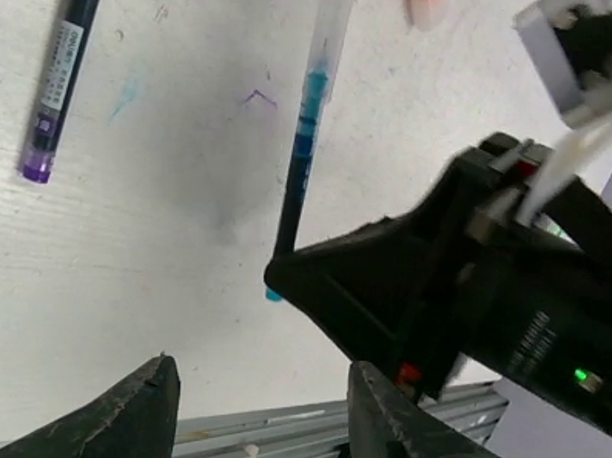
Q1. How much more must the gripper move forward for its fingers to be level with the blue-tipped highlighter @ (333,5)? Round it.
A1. Close to 9 in.

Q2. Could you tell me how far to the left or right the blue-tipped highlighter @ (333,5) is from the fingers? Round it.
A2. 1 in to the right, approximately.

